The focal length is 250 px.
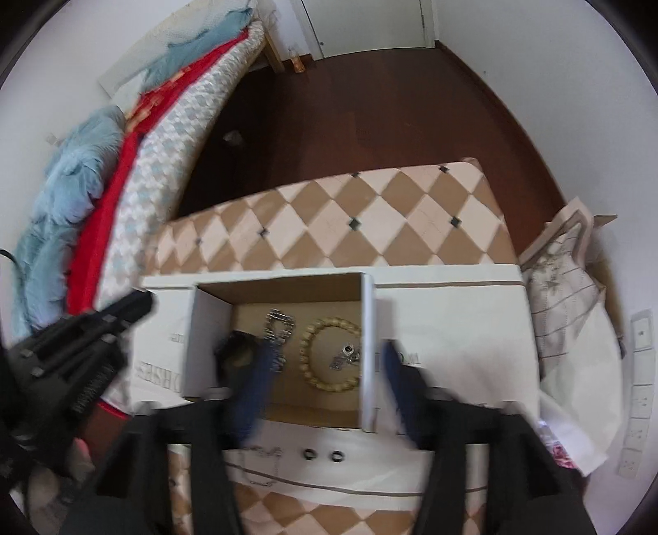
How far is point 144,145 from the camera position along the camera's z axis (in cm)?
52.4

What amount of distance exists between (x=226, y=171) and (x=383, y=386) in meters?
1.212

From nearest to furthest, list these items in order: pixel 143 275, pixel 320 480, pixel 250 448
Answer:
pixel 320 480 < pixel 250 448 < pixel 143 275

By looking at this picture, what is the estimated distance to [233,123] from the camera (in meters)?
1.271

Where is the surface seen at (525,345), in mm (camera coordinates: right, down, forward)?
(208, 69, 200)

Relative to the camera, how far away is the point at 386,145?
904mm

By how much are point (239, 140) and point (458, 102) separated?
1166mm

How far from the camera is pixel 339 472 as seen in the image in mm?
207

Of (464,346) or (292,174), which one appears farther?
(292,174)

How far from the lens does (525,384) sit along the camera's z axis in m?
0.187

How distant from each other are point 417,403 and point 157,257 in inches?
18.06

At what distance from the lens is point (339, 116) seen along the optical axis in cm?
104.0

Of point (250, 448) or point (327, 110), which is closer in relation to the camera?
point (250, 448)

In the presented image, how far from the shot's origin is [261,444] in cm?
23.5

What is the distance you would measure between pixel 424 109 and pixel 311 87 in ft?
2.355

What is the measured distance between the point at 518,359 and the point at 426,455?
0.135m

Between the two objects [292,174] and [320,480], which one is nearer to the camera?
[320,480]

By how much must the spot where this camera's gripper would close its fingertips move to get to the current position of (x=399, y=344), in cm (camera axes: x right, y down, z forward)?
(7.0, 2.7, 11.0)

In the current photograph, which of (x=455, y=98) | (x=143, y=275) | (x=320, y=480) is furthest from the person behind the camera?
(x=455, y=98)

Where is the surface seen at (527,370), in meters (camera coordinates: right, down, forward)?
(0.208, 0.094, 0.191)

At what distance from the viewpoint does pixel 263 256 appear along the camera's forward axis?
31.4 centimetres

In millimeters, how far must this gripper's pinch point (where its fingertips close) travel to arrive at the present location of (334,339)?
129

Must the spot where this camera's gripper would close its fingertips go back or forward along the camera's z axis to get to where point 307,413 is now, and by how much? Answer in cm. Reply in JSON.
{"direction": "forward", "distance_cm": 7.8}

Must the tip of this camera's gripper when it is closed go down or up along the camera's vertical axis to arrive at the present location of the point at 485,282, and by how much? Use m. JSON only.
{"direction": "up", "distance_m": 0.035}

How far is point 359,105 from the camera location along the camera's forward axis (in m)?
1.040

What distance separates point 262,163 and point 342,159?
0.374 m

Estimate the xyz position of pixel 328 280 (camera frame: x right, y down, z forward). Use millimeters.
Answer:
(1, 0, 218)
